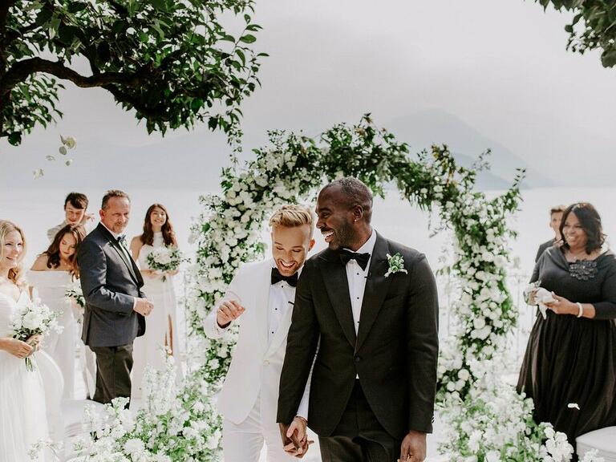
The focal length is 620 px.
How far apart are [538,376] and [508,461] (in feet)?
4.91

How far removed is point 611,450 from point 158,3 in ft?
11.1

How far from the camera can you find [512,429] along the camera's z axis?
298 centimetres

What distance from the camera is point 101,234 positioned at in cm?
421

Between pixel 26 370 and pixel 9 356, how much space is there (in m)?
0.12

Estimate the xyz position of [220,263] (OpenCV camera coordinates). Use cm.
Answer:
(-70, 26, 504)

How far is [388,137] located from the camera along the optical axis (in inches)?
181

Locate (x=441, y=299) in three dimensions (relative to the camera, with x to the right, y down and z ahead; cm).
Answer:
(150, 77, 701)

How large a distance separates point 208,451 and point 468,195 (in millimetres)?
2687

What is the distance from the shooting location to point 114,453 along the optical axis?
2.32 meters

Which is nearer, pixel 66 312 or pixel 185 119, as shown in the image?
pixel 185 119

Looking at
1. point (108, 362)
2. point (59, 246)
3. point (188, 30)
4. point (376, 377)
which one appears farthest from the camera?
point (59, 246)

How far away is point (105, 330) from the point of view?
4180mm

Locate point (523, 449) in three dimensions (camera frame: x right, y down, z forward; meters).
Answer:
(0.99, 1.00, 2.85)

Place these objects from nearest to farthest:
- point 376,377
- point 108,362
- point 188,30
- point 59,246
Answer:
1. point 376,377
2. point 188,30
3. point 108,362
4. point 59,246

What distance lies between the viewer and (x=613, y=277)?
3.96 m

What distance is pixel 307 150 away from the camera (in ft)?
15.7

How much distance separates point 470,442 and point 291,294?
103cm

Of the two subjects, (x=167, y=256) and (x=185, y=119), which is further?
(x=167, y=256)

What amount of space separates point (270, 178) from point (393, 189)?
9.83 meters

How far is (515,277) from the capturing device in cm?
483

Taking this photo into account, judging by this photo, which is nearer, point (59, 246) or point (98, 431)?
point (98, 431)

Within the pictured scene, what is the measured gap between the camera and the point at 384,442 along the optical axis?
87.9 inches
